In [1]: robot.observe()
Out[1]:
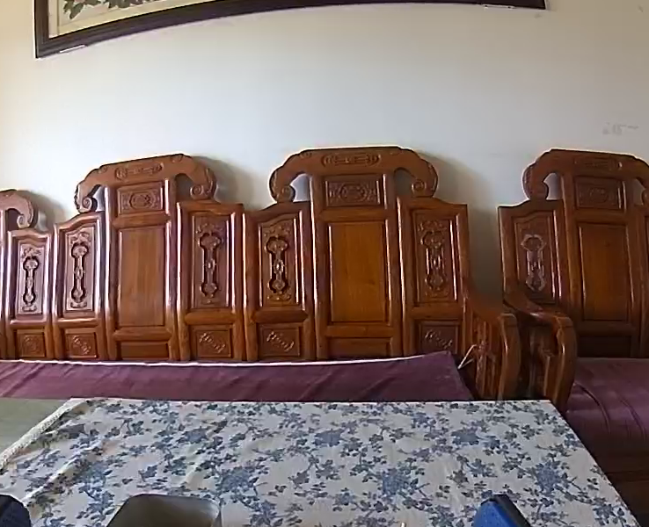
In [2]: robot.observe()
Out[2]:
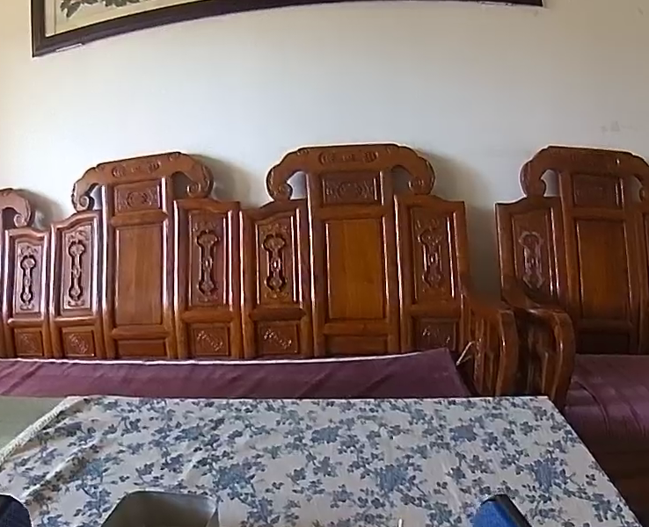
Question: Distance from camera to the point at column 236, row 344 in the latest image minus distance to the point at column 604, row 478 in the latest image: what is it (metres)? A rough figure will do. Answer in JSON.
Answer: {"estimate_m": 1.0}

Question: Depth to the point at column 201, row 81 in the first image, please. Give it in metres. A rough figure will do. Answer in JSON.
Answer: {"estimate_m": 1.8}

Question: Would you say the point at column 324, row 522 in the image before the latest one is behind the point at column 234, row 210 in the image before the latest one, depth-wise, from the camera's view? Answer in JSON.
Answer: {"estimate": false}

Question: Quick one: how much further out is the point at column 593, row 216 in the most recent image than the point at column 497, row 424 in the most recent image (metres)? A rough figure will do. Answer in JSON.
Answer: {"estimate_m": 0.7}

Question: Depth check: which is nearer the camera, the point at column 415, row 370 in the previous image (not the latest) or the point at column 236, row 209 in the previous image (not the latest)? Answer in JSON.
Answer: {"estimate": "point at column 415, row 370 in the previous image (not the latest)"}

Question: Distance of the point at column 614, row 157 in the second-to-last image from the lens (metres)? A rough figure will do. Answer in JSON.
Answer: {"estimate_m": 1.6}

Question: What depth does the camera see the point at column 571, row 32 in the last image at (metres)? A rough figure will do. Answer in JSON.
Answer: {"estimate_m": 1.6}

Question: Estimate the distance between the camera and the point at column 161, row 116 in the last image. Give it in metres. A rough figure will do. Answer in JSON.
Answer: {"estimate_m": 1.8}

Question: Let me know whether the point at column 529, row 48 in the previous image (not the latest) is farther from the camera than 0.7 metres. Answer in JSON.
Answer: {"estimate": true}

